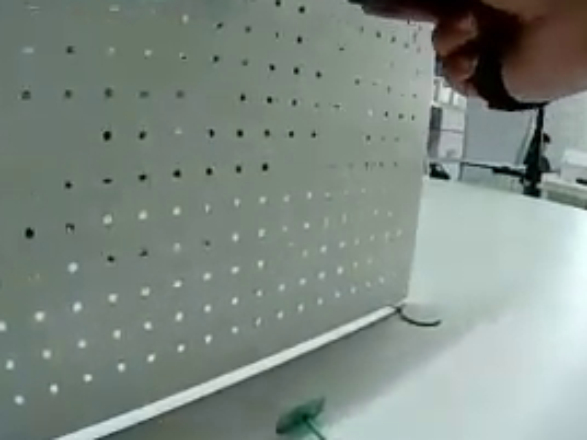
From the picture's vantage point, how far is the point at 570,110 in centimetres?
471.6

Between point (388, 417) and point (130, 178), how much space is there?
26.1 centimetres

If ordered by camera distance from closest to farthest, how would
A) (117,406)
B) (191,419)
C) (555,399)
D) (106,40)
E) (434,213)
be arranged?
(106,40)
(117,406)
(191,419)
(555,399)
(434,213)

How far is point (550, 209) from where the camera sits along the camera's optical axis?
5.173ft

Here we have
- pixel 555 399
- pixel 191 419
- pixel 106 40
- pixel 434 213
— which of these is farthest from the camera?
pixel 434 213

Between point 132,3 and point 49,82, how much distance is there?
0.07 metres

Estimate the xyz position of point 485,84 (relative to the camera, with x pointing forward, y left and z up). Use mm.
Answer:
(236, -105, 78)

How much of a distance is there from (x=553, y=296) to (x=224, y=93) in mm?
576

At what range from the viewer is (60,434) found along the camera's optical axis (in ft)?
0.87

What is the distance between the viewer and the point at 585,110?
15.001 feet

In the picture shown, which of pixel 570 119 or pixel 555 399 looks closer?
pixel 555 399

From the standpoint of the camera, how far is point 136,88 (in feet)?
0.88

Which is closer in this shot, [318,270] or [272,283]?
[272,283]

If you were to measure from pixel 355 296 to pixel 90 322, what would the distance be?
0.945ft

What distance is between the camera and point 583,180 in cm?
340.8

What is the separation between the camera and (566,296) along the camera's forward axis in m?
0.63

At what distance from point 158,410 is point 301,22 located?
321 millimetres

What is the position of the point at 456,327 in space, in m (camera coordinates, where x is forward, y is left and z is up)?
(0.509, -0.191, -0.123)

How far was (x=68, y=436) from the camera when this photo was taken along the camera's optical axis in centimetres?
26.9

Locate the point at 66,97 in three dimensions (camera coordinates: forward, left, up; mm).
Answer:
(240, 130, 74)

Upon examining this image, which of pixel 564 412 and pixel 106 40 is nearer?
pixel 106 40

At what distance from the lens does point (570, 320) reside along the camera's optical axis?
0.54m

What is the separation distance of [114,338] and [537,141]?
2277 mm
